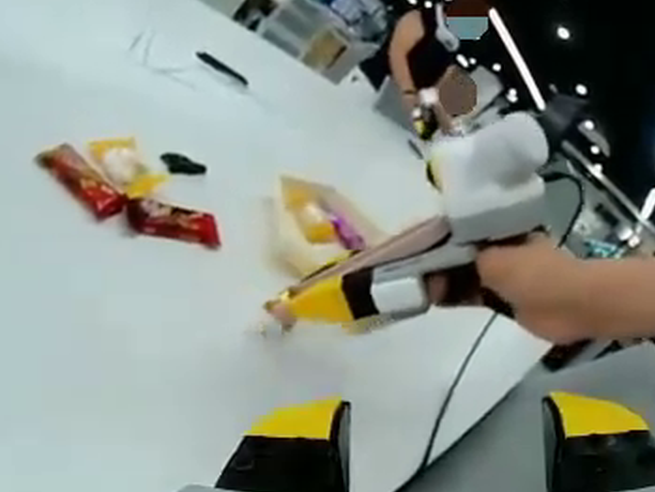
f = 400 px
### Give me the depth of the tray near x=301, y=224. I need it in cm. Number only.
47

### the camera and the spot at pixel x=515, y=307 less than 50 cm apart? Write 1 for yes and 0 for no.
1

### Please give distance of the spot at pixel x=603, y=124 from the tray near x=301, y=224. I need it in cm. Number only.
551

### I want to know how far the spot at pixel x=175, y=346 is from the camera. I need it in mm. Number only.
249

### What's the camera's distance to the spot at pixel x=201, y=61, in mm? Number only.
646

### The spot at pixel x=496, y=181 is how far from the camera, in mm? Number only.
224

